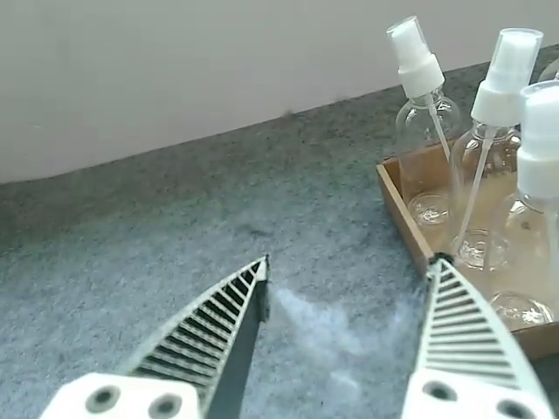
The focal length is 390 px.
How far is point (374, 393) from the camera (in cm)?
22.5
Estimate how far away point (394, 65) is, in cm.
43.9
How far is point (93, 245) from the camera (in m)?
0.399
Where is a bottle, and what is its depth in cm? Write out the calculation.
Position in the image: (430, 120)
Opposite edges: (396, 123), (460, 117)
Span in the image = √((460 - 396)² + (123 - 117)²) = 64 px
Real span ≈ 3.9 cm
Distance from the camera = focal length · real span / span in the image = 390 · 3.9 / 64 = 23.8 cm
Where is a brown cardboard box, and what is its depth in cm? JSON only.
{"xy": [538, 340], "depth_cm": 20.0}
